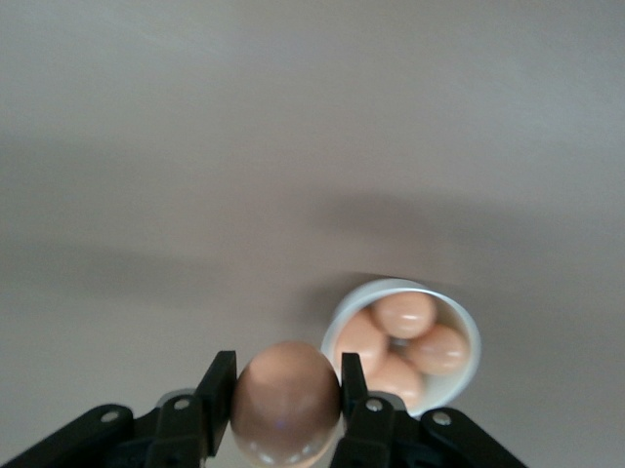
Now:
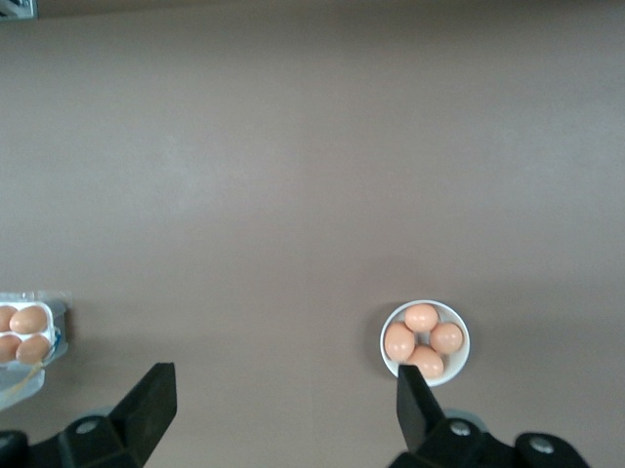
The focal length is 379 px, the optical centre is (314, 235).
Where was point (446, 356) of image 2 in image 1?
[429, 377]
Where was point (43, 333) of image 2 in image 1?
out of view
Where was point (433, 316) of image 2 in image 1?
[425, 316]
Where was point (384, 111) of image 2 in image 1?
out of view
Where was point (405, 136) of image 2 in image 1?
out of view
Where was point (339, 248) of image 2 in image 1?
[292, 157]
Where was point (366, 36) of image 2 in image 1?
out of view
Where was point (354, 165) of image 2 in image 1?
out of view
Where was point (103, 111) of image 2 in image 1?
out of view
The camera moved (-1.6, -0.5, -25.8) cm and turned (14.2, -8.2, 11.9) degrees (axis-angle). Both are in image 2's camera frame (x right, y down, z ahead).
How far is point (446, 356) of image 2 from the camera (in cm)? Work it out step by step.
Match in image 1: (429, 377)
Lens distortion: small
Without the rotation = (429, 377) rotated by (-14.2, 8.2, -11.9) degrees = (556, 471)
Disparity in y = 471 - 356 = 115 px
Pixels from centre = 471 - 235 = 236 px
Depth = (focal length * move down - pixels from centre * move ahead) / disparity = (379 * (-0.5) - 236 * (-25.8)) / 115 = (-189.5 - (-6088.8)) / 115 = 5899.3 / 115 = 51.3 cm
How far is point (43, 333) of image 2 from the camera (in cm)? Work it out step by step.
Match in image 1: out of view, so can't triangulate
Depth by eye ~ 56.0 cm
